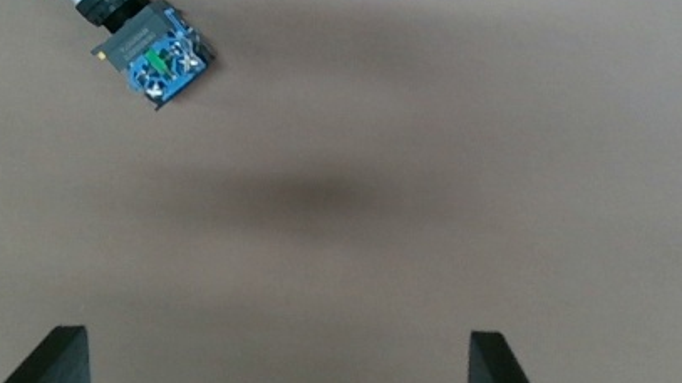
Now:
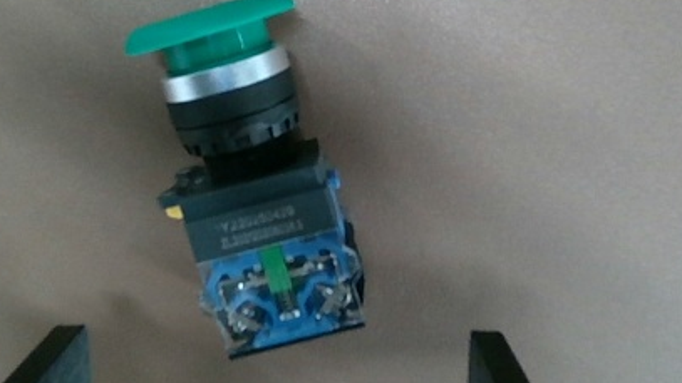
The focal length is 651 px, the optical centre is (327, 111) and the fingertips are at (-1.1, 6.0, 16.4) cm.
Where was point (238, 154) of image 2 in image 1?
[113, 15]
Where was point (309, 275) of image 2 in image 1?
[171, 57]
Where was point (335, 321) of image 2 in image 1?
[192, 73]
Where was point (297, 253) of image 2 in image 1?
[160, 48]
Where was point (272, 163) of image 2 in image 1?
[132, 13]
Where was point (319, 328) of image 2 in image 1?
[187, 79]
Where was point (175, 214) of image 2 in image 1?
[101, 56]
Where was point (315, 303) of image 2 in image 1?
[180, 68]
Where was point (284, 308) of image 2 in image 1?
[168, 77]
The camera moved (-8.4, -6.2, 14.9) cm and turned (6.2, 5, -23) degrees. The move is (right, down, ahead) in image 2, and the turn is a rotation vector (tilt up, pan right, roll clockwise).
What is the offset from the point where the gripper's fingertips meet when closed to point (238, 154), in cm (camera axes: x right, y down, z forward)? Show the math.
Same point in image 1: (113, 15)
Lens distortion: small
Corrected for the turn = (113, 15) rotated by (-6.2, -5, 23) degrees = (96, -5)
Shift in y = -5 - 154 = -159 px
Pixels from centre = -5 - 111 = -116 px
Depth = (focal length × move down - pixels from centre × move ahead) / shift = (651 × (-6.2) - (-116) × 14.9) / (-159) = (-4036.2 - (-1728.4)) / (-159) = -2307.8 / (-159) = 14.5 cm
Right of the camera = (x - centre x) × depth / focal length = (238 - 327) × 14.5 / 651 = -2.0 cm
Down from the camera = (y - centre y) × depth / focal length = (154 - 111) × 14.5 / 651 = 1.0 cm
From the fingertips = (right, down, depth) - fingertips = (-2.0, 1.0, 14.5) - (-1.1, 6.0, 16.4) = (-0.9, -5.0, -1.9) cm
Between the fingers? no
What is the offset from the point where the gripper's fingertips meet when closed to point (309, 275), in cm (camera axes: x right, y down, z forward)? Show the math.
Same point in image 1: (171, 57)
Lens distortion: small
Corrected for the turn = (171, 57) rotated by (-6.2, -5, 23) degrees = (133, 56)
Shift in y = 56 - 275 = -219 px
Pixels from centre = 56 - 111 = -55 px
Depth = (focal length × move down - pixels from centre × move ahead) / shift = (651 × (-6.2) - (-55) × 14.9) / (-219) = (-4036.2 - (-819.5)) / (-219) = -3216.7 / (-219) = 14.7 cm
Right of the camera = (x - centre x) × depth / focal length = (309 - 327) × 14.7 / 651 = -0.4 cm
Down from the camera = (y - centre y) × depth / focal length = (275 - 111) × 14.7 / 651 = 3.7 cm
From the fingertips = (right, down, depth) - fingertips = (-0.4, 3.7, 14.7) - (-1.1, 6.0, 16.4) = (0.7, -2.3, -1.7) cm
Between the fingers? no
